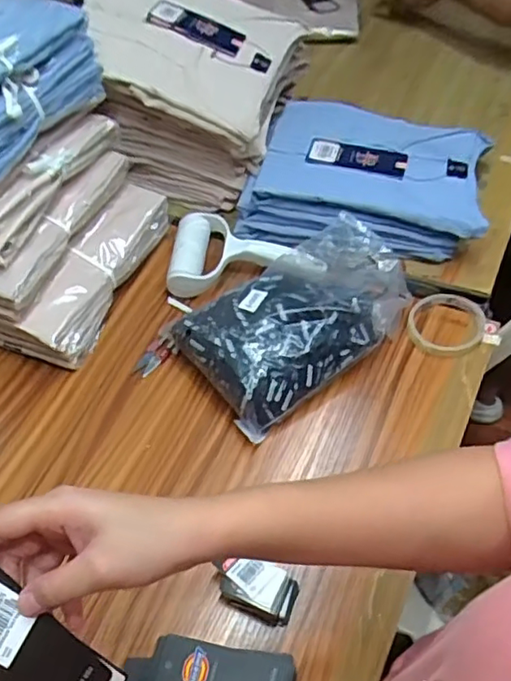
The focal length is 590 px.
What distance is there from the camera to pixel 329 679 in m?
0.469

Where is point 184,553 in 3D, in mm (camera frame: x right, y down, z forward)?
(-37, 113, 295)

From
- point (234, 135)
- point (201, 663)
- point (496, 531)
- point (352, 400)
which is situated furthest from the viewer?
point (234, 135)

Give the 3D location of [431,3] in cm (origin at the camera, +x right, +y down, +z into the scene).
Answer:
(28.4, -54.0, 115.8)

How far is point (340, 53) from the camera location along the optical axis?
1195 mm

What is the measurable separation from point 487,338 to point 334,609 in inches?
14.66

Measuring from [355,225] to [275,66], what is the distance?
238mm

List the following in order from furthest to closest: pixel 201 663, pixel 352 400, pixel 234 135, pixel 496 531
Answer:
pixel 234 135
pixel 352 400
pixel 201 663
pixel 496 531

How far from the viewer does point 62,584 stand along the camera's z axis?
0.906ft

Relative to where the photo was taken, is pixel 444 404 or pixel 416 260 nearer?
pixel 444 404

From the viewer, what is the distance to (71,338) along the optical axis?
2.197 ft

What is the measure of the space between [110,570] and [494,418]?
162.3cm

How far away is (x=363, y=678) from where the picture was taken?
0.476m

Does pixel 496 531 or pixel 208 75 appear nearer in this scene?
pixel 496 531

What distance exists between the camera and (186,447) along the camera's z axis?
625 mm

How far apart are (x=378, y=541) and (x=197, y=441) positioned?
31.7 centimetres

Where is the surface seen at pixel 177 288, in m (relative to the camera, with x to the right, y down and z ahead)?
(-0.099, -0.057, 0.753)

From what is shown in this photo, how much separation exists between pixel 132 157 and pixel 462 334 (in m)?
0.482

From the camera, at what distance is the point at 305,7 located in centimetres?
116.5

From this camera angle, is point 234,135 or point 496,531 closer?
point 496,531

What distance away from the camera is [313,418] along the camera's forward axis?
651mm

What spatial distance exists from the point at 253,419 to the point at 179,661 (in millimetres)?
256

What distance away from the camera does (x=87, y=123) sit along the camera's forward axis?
2.397 feet
